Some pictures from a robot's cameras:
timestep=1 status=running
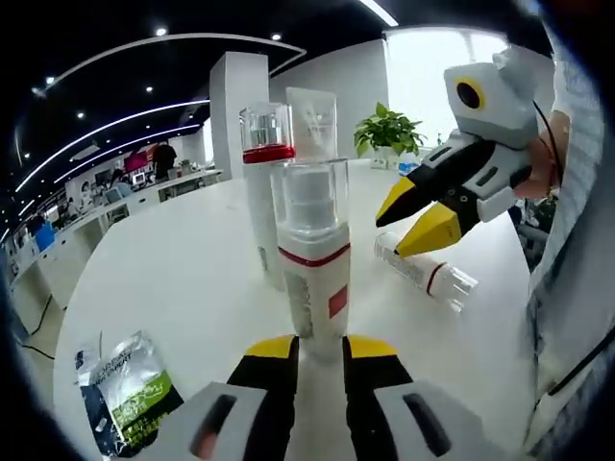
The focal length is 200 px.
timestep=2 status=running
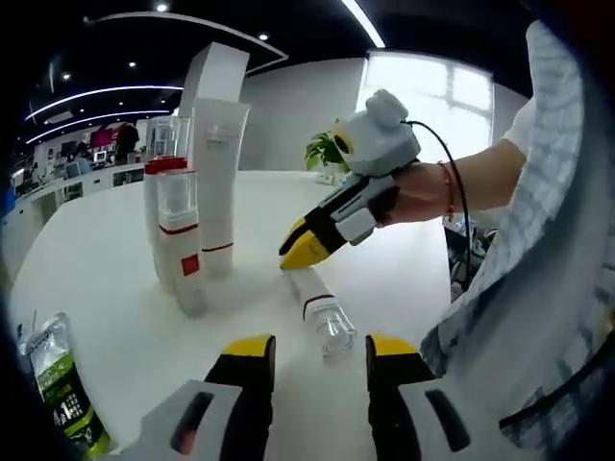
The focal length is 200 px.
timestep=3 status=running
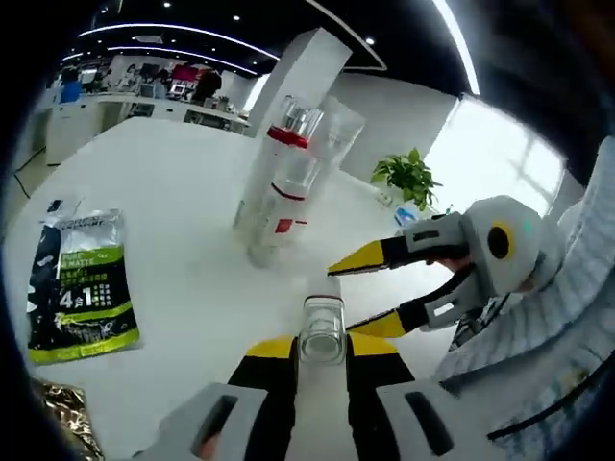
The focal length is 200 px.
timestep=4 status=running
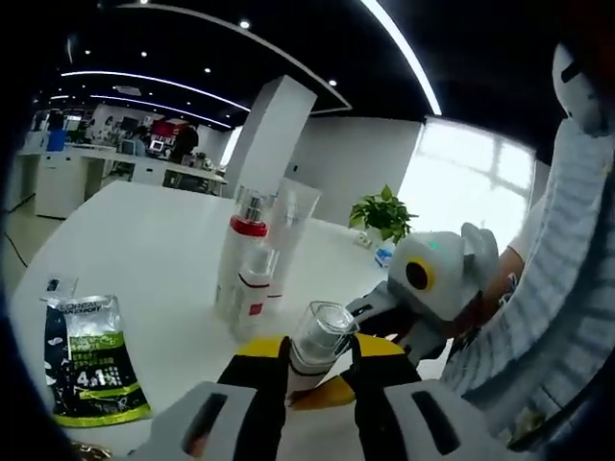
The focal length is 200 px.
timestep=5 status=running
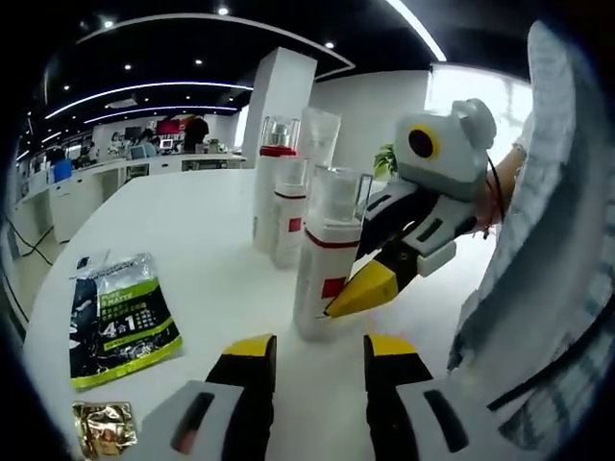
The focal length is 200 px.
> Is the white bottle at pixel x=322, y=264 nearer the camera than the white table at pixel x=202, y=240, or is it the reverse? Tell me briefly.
It's the white bottle.
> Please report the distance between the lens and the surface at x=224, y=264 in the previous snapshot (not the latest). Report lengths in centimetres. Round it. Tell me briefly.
Maybe 22 cm.
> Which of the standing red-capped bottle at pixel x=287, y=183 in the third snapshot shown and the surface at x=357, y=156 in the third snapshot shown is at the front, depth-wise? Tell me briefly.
The standing red-capped bottle at pixel x=287, y=183 in the third snapshot shown is nearer.
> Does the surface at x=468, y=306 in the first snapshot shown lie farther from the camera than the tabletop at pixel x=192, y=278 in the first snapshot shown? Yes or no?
no
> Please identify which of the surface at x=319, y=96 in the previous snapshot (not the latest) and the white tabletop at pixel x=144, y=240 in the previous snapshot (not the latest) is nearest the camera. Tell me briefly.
I'd say the white tabletop at pixel x=144, y=240 in the previous snapshot (not the latest).
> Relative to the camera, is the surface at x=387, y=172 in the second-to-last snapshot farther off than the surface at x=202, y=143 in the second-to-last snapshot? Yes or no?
no
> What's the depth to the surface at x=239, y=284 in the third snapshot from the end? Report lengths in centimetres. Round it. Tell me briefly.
Its depth is about 17 cm.
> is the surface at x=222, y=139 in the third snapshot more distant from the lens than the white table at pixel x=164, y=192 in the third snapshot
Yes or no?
yes
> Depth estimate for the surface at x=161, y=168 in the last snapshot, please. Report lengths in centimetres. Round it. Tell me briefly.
That's 159 cm.
